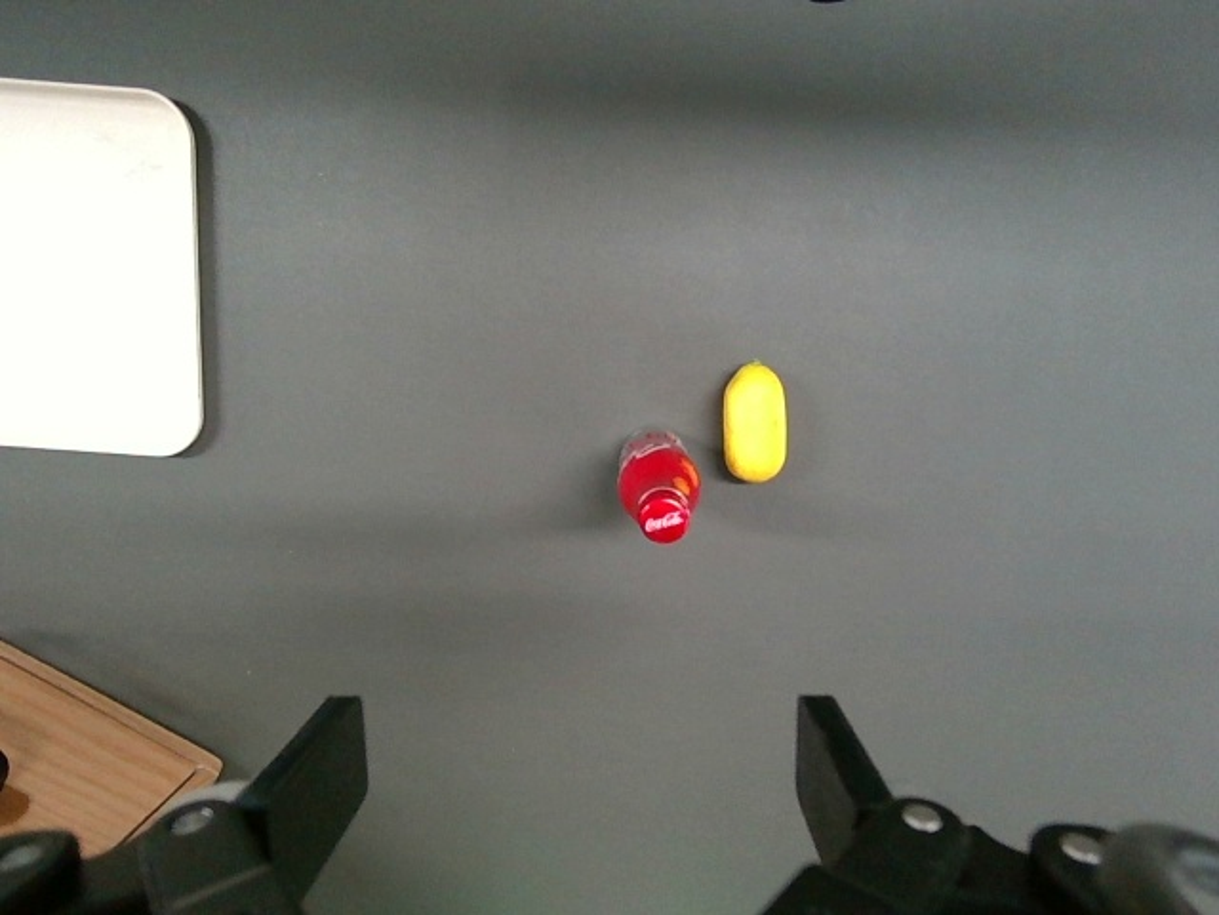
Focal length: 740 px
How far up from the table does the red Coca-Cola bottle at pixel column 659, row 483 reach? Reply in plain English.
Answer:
It's 7.3 inches tall.
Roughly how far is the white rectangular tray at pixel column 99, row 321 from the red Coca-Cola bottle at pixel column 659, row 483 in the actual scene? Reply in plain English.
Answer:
18.2 inches or so.
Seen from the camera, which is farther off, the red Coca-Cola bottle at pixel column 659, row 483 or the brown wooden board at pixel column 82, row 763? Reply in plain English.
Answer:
The brown wooden board is the more distant one.
